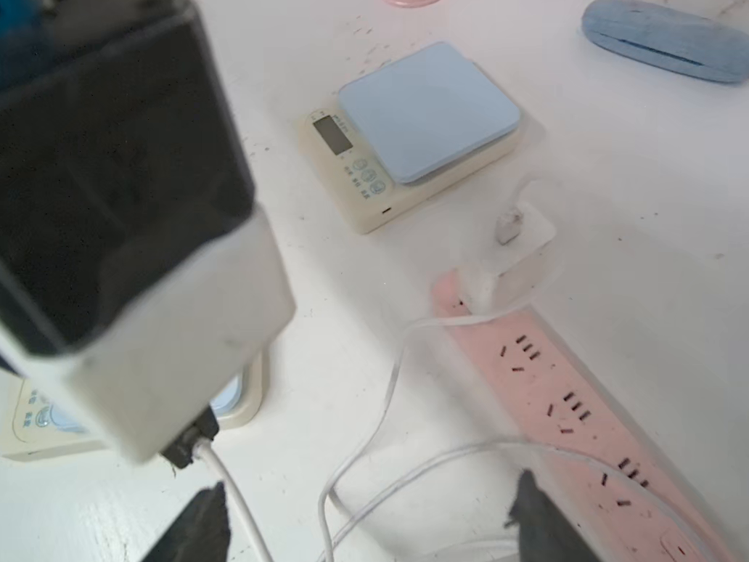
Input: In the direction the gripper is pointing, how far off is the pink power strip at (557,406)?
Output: About 0.160 m along the axis.
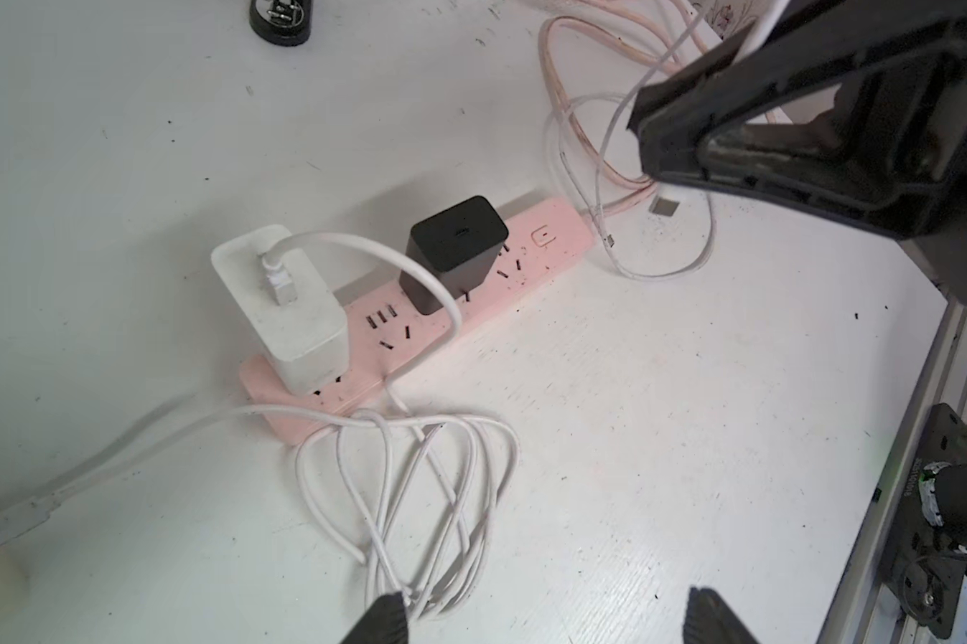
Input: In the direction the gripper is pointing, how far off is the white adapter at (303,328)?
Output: About 0.115 m along the axis.
